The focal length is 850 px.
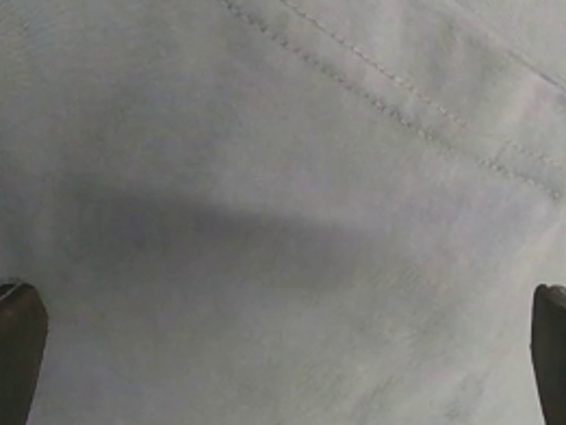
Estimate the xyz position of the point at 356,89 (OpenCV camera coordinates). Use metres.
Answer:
(0.015, -0.025, 0.170)

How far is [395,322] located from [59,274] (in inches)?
3.14

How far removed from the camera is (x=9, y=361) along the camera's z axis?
0.14 m

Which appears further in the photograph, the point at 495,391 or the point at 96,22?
the point at 495,391

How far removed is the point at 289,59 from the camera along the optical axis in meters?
0.16

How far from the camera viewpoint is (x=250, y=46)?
15.6 cm

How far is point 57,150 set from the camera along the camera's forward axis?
0.483 feet

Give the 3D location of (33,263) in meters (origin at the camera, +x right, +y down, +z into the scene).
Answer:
(-0.044, 0.009, 0.153)

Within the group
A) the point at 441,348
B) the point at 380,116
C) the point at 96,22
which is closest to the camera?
the point at 96,22

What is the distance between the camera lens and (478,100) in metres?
0.18

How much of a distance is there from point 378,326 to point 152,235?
61 millimetres

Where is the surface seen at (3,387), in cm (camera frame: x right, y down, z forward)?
(-4.3, 2.7, 13.5)

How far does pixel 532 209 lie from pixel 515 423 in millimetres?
64

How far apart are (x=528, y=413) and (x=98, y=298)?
13.0cm

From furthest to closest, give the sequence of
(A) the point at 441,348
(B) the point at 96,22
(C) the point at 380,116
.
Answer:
(A) the point at 441,348, (C) the point at 380,116, (B) the point at 96,22

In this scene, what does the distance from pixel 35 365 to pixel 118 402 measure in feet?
0.08

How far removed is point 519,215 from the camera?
0.20 metres

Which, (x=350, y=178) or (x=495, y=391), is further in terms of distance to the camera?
(x=495, y=391)

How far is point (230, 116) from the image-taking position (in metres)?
0.16

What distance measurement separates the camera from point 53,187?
5.88 inches

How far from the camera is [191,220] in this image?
0.16m
